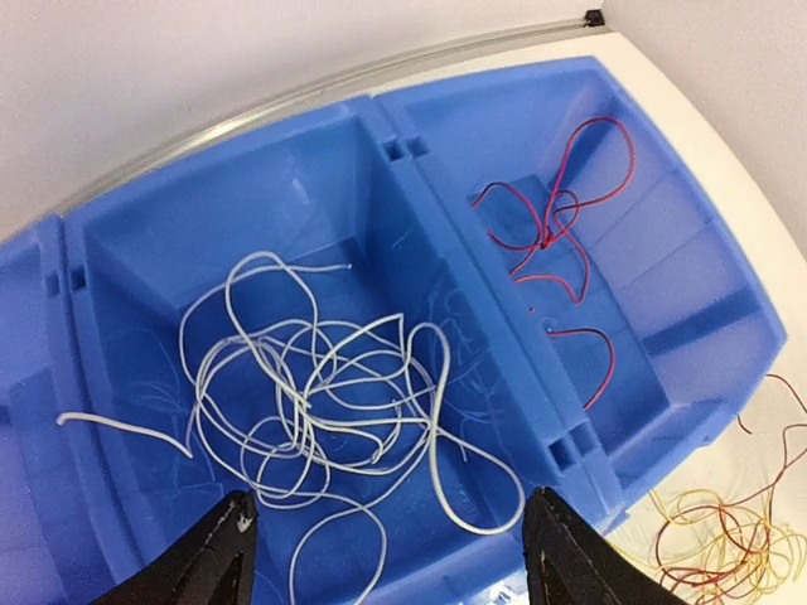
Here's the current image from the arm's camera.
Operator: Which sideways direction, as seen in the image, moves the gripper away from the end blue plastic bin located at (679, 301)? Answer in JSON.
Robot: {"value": "left"}
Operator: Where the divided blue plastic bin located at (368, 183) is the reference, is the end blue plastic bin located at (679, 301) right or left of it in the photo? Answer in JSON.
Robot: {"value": "right"}
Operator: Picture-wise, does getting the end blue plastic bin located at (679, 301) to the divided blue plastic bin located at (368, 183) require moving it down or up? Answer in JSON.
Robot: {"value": "up"}
